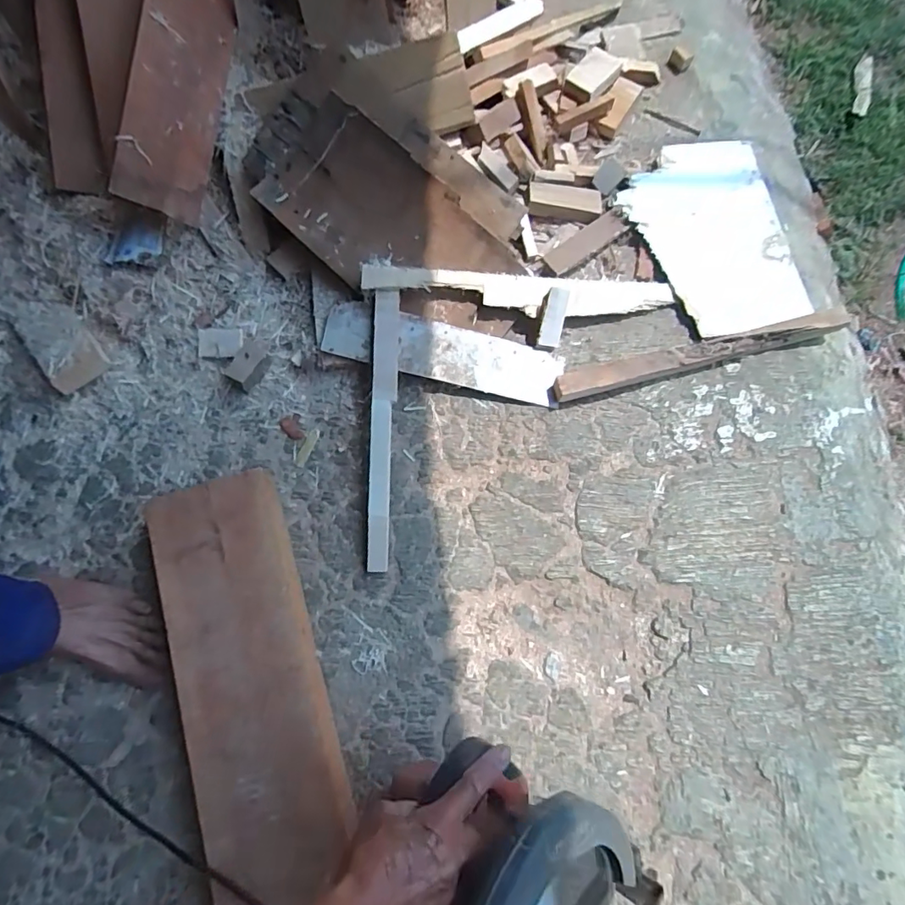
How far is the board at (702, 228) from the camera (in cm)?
81.1
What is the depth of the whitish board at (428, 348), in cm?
75.0
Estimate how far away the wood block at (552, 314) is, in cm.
73.5
